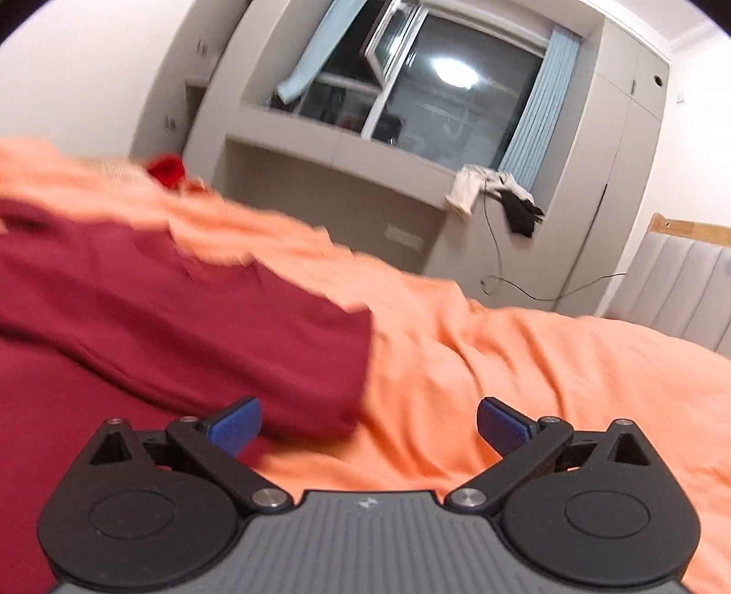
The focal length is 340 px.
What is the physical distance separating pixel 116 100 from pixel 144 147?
42.7 centimetres

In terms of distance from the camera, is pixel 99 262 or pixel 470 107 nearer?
pixel 99 262

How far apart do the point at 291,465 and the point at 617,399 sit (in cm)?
35.8

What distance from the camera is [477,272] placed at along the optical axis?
169.3cm

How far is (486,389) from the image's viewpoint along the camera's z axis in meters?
0.312

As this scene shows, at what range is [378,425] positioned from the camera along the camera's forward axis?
0.855 ft

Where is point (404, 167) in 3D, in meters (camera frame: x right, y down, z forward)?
(0.173, -0.782, 1.610)

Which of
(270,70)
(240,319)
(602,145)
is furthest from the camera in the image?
(270,70)

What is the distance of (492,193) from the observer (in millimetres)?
1566

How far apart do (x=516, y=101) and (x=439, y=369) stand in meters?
2.705

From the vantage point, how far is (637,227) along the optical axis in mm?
1435

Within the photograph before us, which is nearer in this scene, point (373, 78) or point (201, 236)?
point (201, 236)

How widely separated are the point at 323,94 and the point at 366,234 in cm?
119.1

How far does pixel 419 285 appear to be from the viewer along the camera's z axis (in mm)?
600

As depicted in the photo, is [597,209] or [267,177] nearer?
[597,209]

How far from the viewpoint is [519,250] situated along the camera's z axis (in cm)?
163.1

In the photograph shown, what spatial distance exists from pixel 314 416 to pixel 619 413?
33.2 centimetres

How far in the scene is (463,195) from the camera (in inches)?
60.52

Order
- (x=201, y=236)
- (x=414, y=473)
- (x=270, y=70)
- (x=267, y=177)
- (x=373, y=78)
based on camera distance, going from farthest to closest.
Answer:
(x=267, y=177)
(x=373, y=78)
(x=270, y=70)
(x=201, y=236)
(x=414, y=473)

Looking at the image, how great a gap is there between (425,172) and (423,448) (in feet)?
5.289

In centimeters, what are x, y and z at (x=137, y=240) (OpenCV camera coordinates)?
(-28.8, -10.0, 34.1)

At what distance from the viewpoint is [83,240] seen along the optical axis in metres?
0.290

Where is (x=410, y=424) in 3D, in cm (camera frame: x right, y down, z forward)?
(3.3, 8.6, 27.1)
